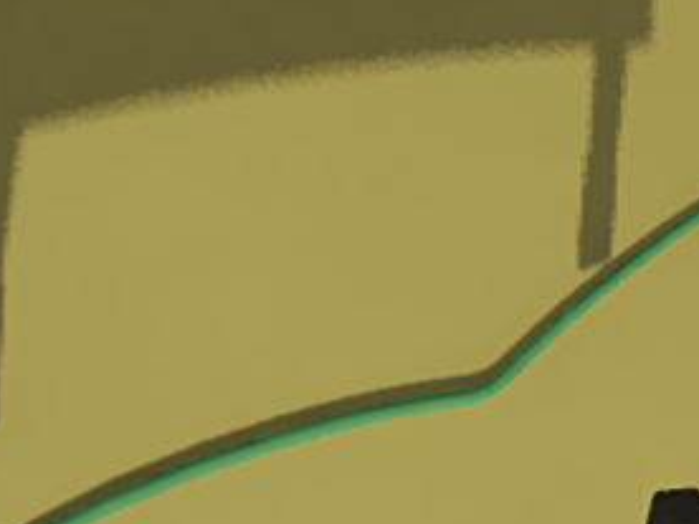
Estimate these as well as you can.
Measured in 3D, the distance from point (x=51, y=375) to point (x=274, y=350) is 4.0 cm.
Measured in 3D, the distance from point (x=236, y=302) to point (x=279, y=370) is 1.5 cm.
Measured in 3D, the distance from point (x=502, y=310) to point (x=132, y=251) is 7.4 cm.
The distance between the lens and point (x=259, y=426) is 11.3 cm.
Along the camera's viewing axis, point (x=502, y=310) is 13.2 cm out.
In this image, the depth of point (x=132, y=251) is roughly 10.8 cm.
